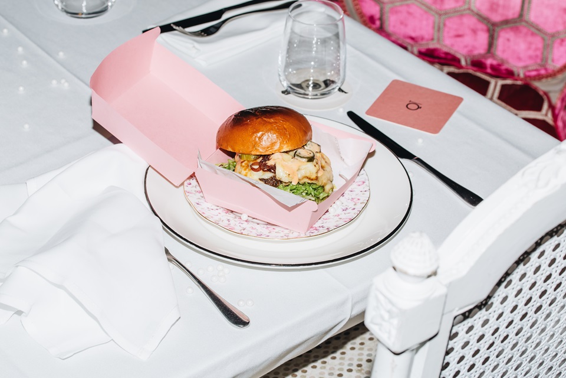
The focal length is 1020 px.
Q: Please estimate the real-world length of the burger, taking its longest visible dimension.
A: 12.9 centimetres
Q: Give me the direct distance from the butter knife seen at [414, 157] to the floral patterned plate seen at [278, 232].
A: 20.4 centimetres
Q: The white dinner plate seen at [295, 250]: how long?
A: 23.9 centimetres
